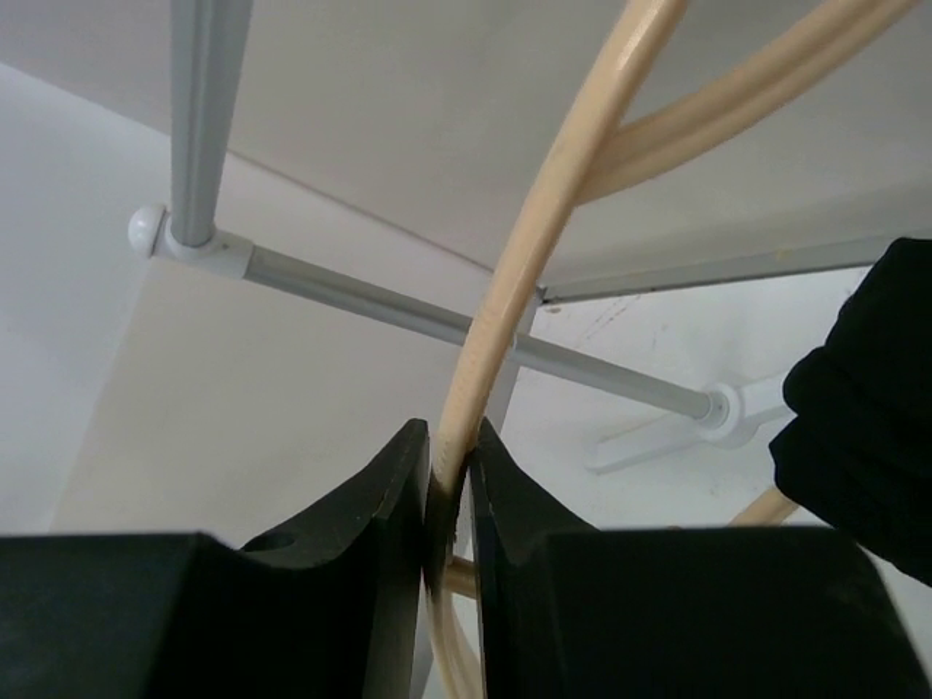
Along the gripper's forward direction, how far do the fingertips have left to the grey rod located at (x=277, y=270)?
16.7 cm from the fingertips.

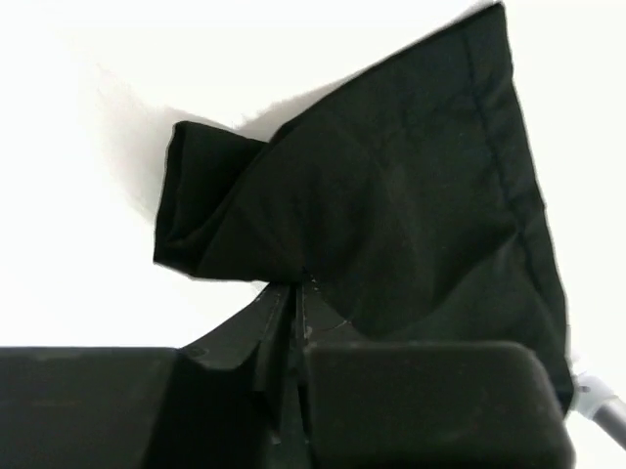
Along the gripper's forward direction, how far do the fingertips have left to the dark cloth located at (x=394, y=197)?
4.1 cm from the fingertips.

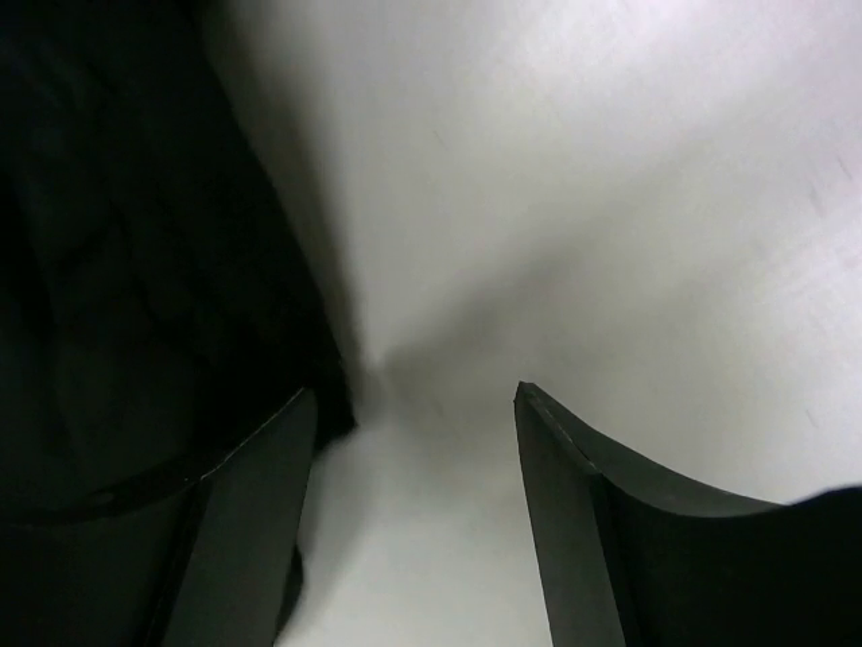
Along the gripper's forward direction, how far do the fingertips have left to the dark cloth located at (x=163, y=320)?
2.6 cm from the fingertips.

